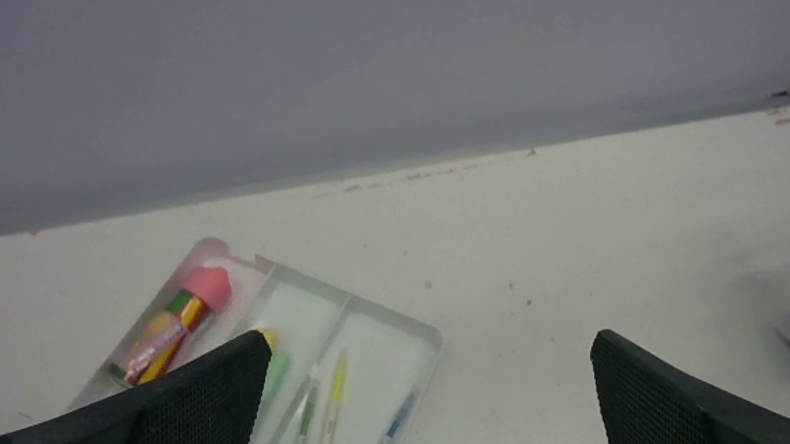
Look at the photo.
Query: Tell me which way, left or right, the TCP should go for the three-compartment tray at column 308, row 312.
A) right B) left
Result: B)
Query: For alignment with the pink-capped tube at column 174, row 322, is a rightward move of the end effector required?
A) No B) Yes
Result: A)
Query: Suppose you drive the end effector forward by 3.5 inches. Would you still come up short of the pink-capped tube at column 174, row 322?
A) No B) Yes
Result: B)
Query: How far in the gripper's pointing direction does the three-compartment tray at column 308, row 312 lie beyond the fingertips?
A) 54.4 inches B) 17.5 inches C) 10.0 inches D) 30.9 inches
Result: C)
